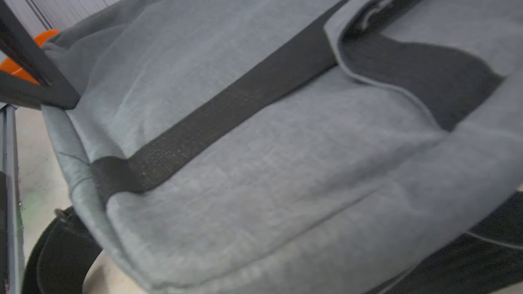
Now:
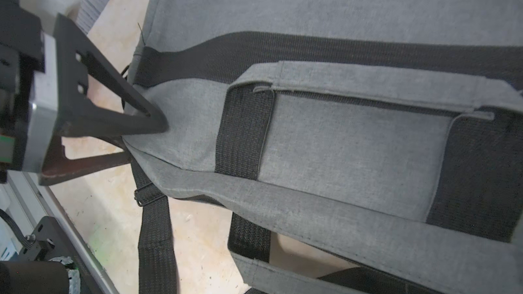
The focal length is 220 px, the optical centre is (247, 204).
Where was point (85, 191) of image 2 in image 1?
[44, 155]
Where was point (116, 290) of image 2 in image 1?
[22, 250]
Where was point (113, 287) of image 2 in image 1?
[21, 247]
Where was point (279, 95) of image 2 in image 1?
moved
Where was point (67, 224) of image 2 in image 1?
[13, 181]
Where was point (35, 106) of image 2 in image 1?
out of view
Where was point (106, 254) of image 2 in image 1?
[32, 213]
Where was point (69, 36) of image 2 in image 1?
moved
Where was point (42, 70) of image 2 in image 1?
out of view
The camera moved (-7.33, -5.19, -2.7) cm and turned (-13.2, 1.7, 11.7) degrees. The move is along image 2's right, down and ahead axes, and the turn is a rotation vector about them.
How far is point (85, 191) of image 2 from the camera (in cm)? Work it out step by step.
In image 1: (44, 155)
Lens distortion: small
With the camera's turn undone = (44, 155) rotated by (13.2, -1.7, -11.7) degrees = (7, 145)
Disparity in x = 7 − 85 = -78 px
Pixels from centre = 7 − 247 = -240 px
Depth = (focal length × move right − pixels from centre × move ahead) / disparity = (220 × (-7.33) − (-240) × (-2.7)) / (-78) = (-1612.6 − 648) / (-78) = -2260.6 / (-78) = 29.0 cm
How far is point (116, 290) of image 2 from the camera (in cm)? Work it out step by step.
In image 1: (22, 250)
Lens distortion: small, but non-square pixels can throw off triangulation
Depth by eye ≈ 24.6 cm
